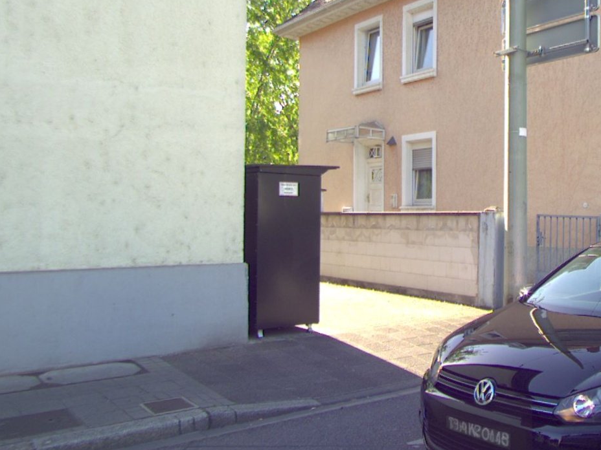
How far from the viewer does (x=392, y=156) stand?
17.2 meters

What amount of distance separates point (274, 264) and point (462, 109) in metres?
8.83

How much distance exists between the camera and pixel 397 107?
55.3 feet

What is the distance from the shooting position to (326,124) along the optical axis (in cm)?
1987

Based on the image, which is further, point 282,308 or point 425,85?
point 425,85

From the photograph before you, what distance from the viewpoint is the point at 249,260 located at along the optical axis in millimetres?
7711

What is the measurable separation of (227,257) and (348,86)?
41.1 feet

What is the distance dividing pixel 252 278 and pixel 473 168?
8.47 meters

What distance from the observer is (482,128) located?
46.8 ft

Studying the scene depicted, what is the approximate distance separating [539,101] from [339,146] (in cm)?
749

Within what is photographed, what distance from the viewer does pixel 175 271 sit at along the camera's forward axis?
698 cm

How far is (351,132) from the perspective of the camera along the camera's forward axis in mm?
18529

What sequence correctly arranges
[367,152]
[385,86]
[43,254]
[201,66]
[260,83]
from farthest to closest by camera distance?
[260,83]
[367,152]
[385,86]
[201,66]
[43,254]

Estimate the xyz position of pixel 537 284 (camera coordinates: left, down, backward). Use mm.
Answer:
(-1728, 425, -4510)

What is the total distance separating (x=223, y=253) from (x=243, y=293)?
0.49 m

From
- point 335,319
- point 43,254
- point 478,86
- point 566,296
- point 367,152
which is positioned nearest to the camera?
point 566,296

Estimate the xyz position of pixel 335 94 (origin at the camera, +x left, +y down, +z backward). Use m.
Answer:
(-1.07, -3.80, -19.48)

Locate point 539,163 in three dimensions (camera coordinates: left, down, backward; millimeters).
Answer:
(-4991, -1237, -12924)

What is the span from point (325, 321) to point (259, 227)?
1.73 meters

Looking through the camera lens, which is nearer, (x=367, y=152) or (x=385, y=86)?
(x=385, y=86)

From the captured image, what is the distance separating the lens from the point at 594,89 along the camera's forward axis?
1176 cm

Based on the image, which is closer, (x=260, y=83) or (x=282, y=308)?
(x=282, y=308)

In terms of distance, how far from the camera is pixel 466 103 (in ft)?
48.2
